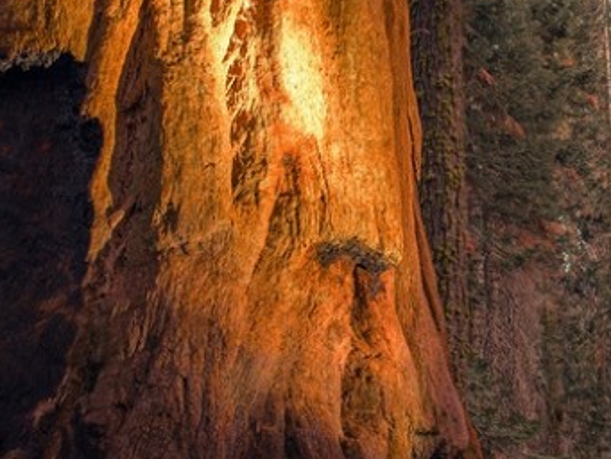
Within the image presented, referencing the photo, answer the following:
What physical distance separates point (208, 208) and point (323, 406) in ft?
3.78

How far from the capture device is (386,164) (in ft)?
18.1

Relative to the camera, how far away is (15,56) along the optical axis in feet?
16.7

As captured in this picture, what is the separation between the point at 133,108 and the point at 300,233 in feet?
3.61

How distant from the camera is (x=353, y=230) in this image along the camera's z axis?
5.17 m

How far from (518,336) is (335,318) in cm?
1583

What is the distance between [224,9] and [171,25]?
0.32 metres

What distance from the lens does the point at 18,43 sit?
511cm

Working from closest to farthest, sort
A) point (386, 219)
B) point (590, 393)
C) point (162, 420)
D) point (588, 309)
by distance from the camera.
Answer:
point (162, 420), point (386, 219), point (590, 393), point (588, 309)

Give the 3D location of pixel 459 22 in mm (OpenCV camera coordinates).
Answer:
(1655, -2215, 10288)

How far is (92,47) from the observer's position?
5161mm

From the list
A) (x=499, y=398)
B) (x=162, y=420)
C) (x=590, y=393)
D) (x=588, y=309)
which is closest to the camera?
(x=162, y=420)

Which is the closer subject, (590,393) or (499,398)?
(499,398)

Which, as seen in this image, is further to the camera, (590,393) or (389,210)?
(590,393)

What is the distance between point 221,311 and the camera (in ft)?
15.3

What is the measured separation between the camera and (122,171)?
16.3 ft

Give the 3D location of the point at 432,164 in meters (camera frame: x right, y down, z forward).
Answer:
(1.31, -0.67, 9.81)

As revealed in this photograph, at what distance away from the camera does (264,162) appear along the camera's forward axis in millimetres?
5068

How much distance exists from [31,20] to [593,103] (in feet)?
74.6

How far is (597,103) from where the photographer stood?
26698 mm

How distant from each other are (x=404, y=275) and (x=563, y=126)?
20169 mm

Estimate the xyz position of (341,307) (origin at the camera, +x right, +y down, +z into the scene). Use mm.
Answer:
(187, 404, 4939)
